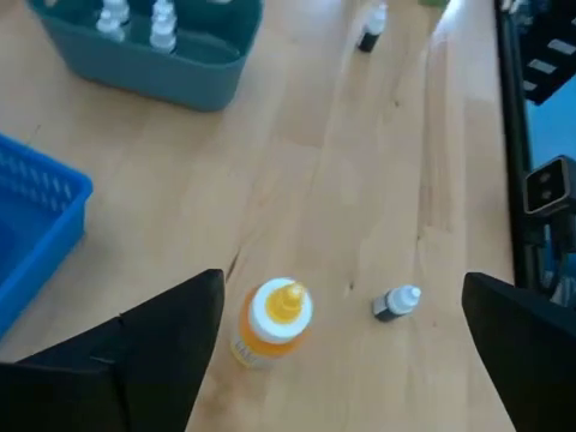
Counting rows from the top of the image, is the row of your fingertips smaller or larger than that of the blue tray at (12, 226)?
larger
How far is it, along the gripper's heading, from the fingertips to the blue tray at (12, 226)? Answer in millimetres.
133 mm
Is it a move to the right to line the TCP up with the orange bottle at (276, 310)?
no
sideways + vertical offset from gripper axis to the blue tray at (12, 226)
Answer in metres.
left: 0.199 m, down: 0.033 m
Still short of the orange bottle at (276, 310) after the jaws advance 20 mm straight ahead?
yes
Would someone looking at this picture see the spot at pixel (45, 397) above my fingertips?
no
